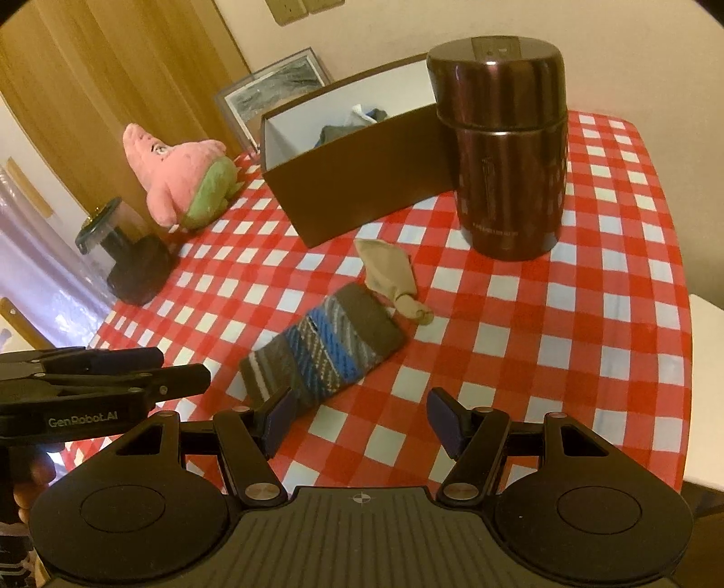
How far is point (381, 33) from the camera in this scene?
47.1cm

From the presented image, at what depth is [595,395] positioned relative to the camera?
0.21 m

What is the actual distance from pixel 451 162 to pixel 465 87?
0.08 m

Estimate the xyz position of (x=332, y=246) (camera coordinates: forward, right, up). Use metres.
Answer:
(0.397, -0.035, 0.077)

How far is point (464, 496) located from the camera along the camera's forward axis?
0.198 feet

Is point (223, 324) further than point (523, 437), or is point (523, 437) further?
point (223, 324)

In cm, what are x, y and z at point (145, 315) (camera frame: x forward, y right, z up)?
(46.0, -34.2, -0.5)

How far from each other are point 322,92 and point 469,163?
0.36 meters

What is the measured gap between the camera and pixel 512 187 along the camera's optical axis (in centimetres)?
23.7

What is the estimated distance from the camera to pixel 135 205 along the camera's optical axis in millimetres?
506

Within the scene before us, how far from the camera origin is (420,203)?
1.283ft

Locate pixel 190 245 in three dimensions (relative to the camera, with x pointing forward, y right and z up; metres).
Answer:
(0.521, -0.293, 0.113)

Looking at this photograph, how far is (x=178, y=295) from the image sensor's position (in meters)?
0.46

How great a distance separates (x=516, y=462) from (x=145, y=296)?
543 mm

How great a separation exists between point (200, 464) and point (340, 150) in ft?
1.12

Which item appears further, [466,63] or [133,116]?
[133,116]

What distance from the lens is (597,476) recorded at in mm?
58

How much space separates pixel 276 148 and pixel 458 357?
413 mm

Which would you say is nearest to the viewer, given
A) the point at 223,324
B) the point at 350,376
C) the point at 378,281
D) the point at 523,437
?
the point at 523,437

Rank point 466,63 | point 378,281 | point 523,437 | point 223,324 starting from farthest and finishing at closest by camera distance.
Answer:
1. point 223,324
2. point 378,281
3. point 466,63
4. point 523,437

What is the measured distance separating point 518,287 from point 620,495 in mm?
260

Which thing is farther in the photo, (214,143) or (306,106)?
(214,143)

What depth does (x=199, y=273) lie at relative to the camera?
1.529 feet
